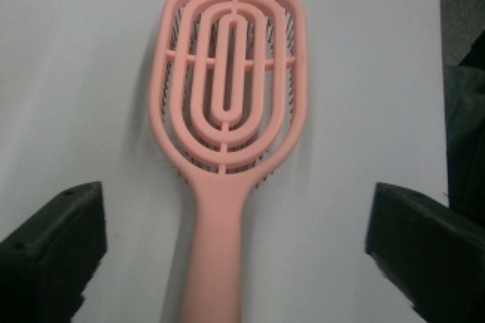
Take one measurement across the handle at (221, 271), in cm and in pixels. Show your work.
Actual size ≈ 2.2 cm
Edges: (188, 270), (240, 272)
Size in the image = sqrt((240 - 188)^2 + (272 - 270)^2) = 52 px
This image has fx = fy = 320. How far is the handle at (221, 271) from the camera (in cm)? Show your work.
Depth = focal length * actual size / size in the image = 320 * 2.2 / 52 = 13.5 cm
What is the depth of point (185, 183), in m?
0.171
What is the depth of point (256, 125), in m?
0.148
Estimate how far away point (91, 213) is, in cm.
8.5
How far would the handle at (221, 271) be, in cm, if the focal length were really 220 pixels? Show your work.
Depth = focal length * actual size / size in the image = 220 * 2.2 / 52 = 9.3 cm
